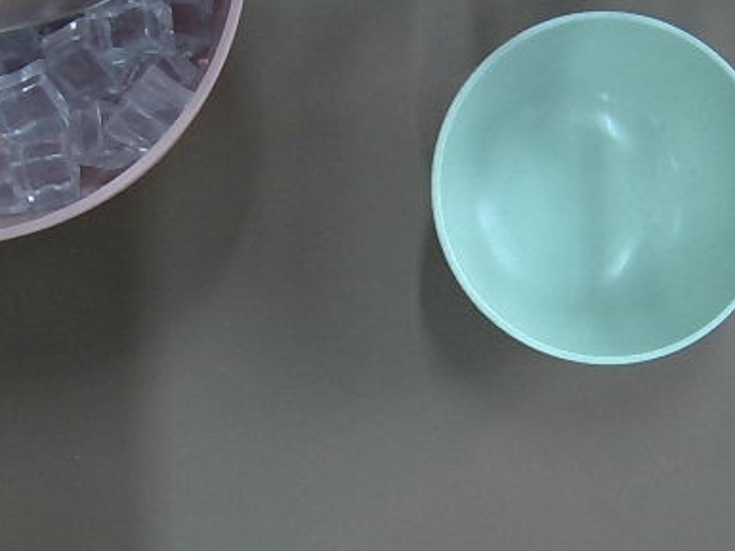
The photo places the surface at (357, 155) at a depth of 39 centimetres.
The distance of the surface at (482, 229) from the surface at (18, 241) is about 20 centimetres.
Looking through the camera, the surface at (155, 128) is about 32 centimetres away.
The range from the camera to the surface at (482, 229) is 38 centimetres.
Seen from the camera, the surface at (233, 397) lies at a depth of 38 centimetres.
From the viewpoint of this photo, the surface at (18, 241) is 37 centimetres away.
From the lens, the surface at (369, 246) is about 39 centimetres away.
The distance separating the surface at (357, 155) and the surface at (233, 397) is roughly 12 centimetres.
